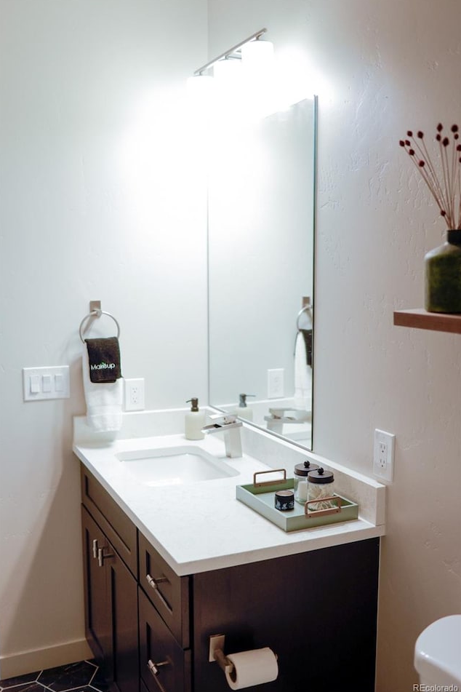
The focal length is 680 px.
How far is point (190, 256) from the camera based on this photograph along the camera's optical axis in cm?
271

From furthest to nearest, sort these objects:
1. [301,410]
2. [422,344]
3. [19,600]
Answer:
[19,600]
[301,410]
[422,344]

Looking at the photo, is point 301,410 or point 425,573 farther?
point 301,410

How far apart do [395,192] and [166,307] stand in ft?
4.09

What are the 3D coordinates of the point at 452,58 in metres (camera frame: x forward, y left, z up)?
(1.44, -0.47, 0.61)

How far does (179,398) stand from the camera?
8.98ft

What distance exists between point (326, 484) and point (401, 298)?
0.51m

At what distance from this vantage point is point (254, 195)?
2.37 metres

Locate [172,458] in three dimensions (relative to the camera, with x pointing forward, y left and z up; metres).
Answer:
(2.52, 0.21, -0.42)

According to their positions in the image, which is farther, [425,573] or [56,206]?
[56,206]

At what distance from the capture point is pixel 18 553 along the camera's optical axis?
2519 mm

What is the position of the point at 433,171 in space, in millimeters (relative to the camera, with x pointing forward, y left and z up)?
(1498, -446, 383)

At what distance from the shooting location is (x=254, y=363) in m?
2.43

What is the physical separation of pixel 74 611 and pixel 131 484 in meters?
0.87

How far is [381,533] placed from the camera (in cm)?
173

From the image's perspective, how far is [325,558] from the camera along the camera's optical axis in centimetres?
169

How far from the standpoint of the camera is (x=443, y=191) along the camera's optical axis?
1482 mm

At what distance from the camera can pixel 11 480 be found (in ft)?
8.16

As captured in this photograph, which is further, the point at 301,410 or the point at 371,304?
the point at 301,410

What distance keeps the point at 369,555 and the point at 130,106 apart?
179 cm

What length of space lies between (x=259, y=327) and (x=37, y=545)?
45.9 inches

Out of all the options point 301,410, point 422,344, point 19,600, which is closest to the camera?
point 422,344

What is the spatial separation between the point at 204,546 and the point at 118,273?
4.23 ft
